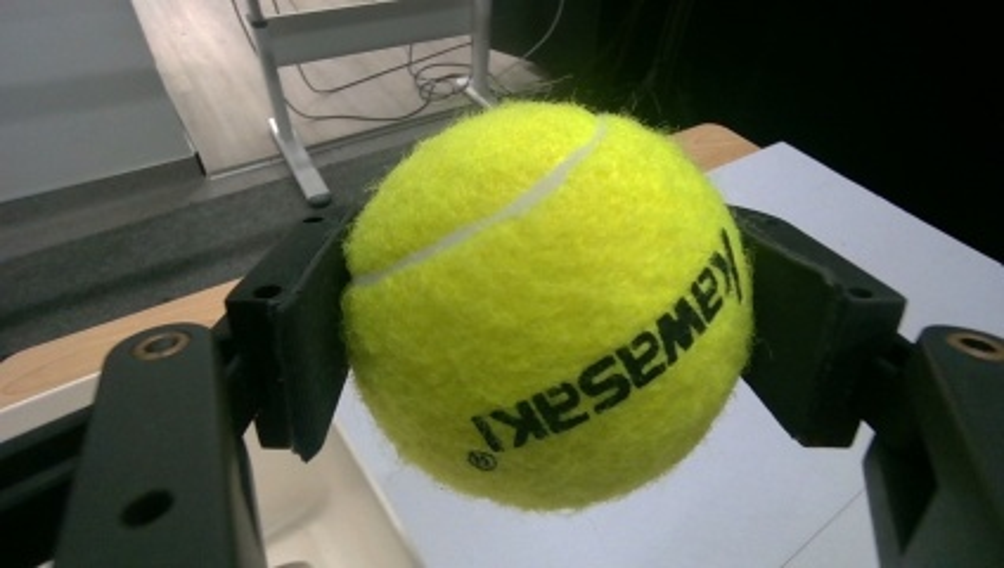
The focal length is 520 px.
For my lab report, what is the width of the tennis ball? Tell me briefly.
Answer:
It's about 7.0 centimetres across.
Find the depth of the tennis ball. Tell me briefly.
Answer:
7.4 centimetres or so.
